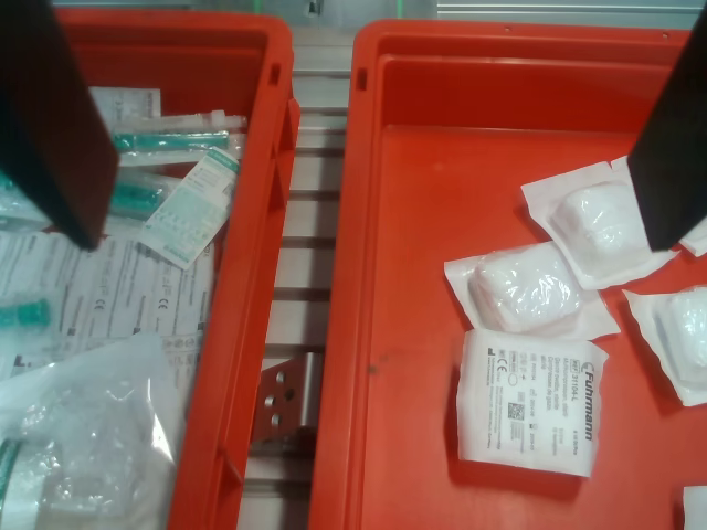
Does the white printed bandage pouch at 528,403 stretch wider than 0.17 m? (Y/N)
N
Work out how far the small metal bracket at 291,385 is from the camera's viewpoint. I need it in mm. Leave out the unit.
361
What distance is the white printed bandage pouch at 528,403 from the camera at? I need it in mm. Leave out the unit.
353
